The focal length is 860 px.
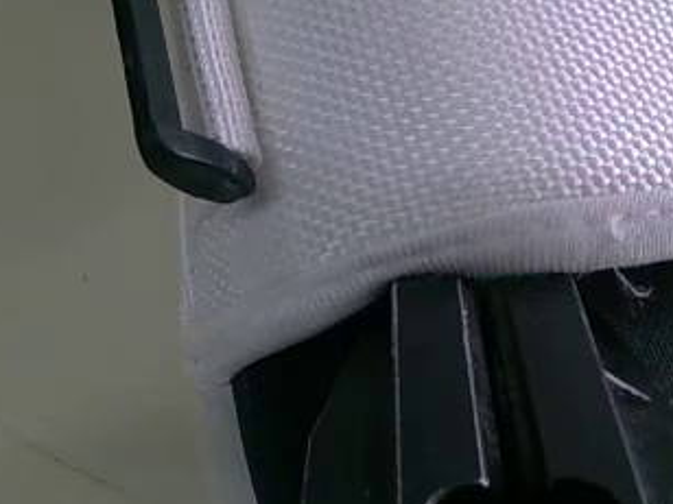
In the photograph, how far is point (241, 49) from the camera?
9.7cm

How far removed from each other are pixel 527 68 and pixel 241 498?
0.186 feet

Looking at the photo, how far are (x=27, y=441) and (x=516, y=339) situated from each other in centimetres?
6.8

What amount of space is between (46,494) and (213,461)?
0.072 feet

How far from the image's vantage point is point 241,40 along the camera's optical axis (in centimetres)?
9.7

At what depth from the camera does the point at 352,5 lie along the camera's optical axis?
3.65 inches

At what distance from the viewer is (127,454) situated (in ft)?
0.350

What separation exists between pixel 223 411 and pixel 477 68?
0.046 metres

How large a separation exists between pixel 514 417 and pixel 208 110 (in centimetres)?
4.5

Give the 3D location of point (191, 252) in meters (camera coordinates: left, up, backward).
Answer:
(0.016, 0.000, -0.098)

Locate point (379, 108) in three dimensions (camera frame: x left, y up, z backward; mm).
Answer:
(-4, 15, -86)

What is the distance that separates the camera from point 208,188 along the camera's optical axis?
87 millimetres

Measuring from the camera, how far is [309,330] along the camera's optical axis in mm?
83

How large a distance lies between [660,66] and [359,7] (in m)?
0.033

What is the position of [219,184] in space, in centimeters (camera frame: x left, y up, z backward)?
(1.2, 0.7, -8.6)

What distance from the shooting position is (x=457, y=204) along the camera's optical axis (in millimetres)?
78

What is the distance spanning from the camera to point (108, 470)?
10.6 centimetres

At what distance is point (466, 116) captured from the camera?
82mm
